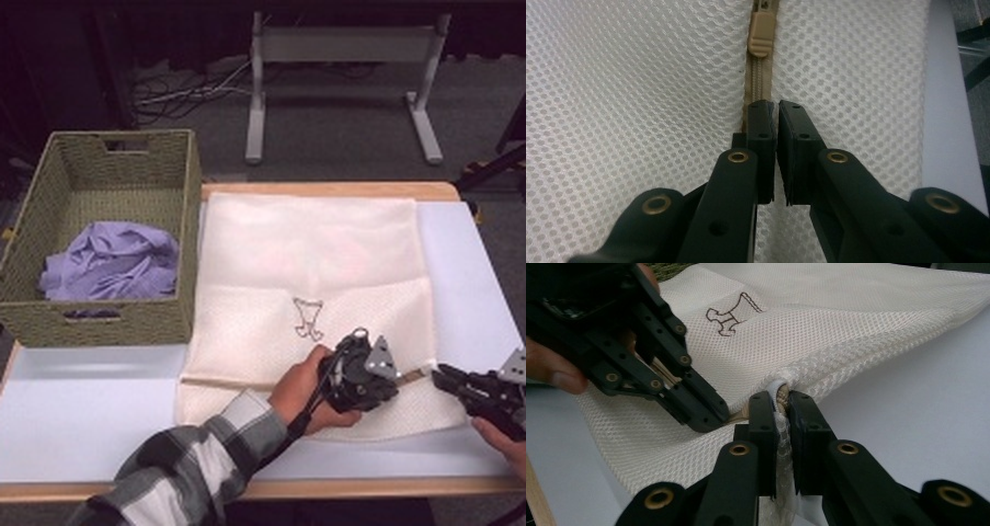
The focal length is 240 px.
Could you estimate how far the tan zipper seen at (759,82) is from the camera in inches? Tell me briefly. Around 4.5 inches.
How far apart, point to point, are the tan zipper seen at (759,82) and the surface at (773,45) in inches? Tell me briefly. My estimate is 0.8 inches.
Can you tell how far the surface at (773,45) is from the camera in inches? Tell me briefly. Its depth is about 4.5 inches.
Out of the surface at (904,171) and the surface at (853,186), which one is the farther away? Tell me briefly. The surface at (904,171), I'd say.
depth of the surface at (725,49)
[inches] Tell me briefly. Roughly 4.8 inches.
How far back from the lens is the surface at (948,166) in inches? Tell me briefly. Maybe 4.9 inches.
